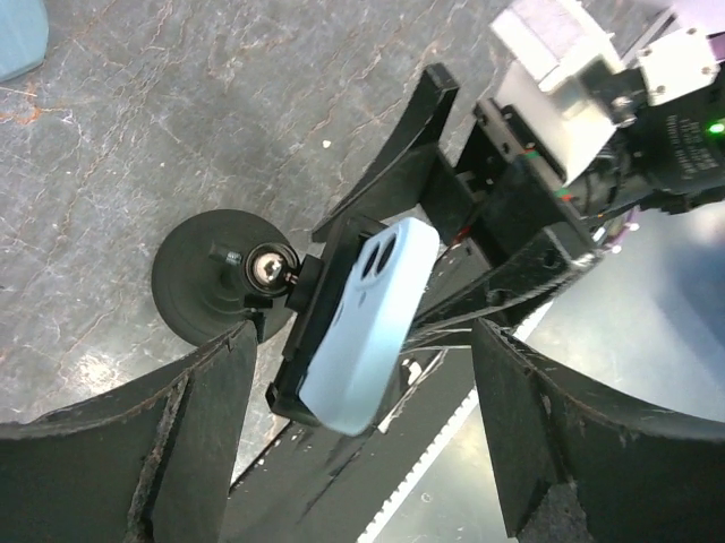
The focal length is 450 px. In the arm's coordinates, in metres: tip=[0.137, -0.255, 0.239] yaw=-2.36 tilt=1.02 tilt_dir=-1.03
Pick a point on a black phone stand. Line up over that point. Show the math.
Black phone stand: pixel (307, 312)
Where the gripper would land: (343, 326)
Gap right in the image ≈ -0.006 m
Gap up in the image ≈ 0.005 m
Image right, in the arm's axes = (cos(yaw), sin(yaw)) = (cos(-2.36), sin(-2.36)) = (-0.710, -0.704)
Image up, in the arm's axes = (-sin(yaw), cos(yaw)) = (0.704, -0.710)
Move = gap right * image right + gap up * image up = -0.006 * (-0.710, -0.704) + 0.005 * (0.704, -0.710) = (0.008, 0.001) m
Goal = tip + move = (0.137, -0.255) + (0.008, 0.001) = (0.145, -0.254) m
Distance to move = sqrt(0.008^2 + 0.001^2) = 0.008 m
Lined up to begin with (within 0.02 m)? 0.008 < 0.02, so yes
